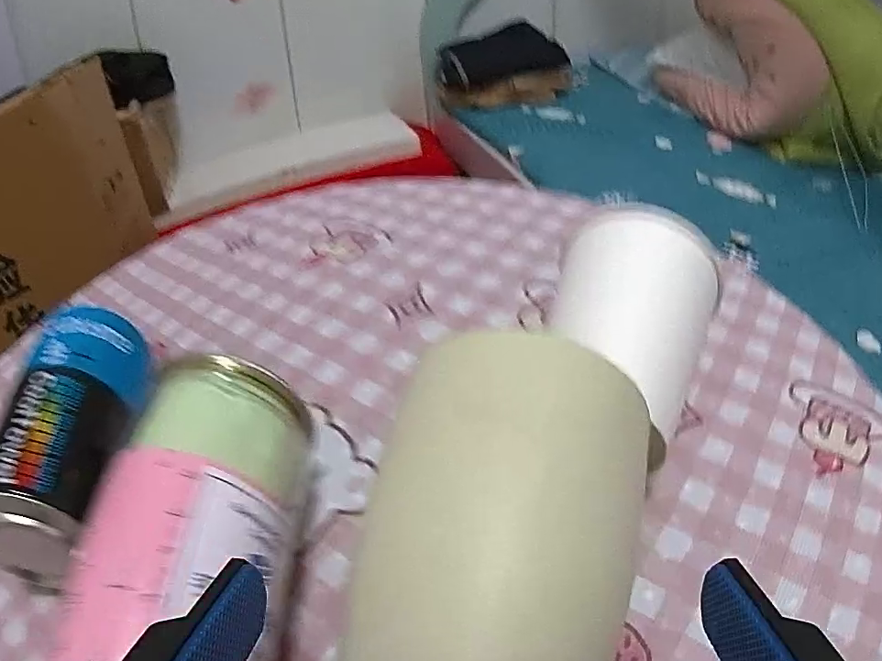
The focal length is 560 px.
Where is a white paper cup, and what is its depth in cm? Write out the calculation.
Pixel: (643, 280)
Endpoints: (554, 304), (700, 353)
Size in the image = sqrt((700 - 554)**2 + (353 - 304)**2) = 154 px
Physical size ~ 5.8 cm
Depth = focal length * physical size / size in the image = 560 * 5.8 / 154 = 21.1 cm
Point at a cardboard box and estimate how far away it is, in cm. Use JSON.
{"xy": [26, 203], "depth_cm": 64.5}
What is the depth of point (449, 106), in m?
1.333
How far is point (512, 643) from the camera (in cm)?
10.9
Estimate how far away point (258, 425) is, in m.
0.170
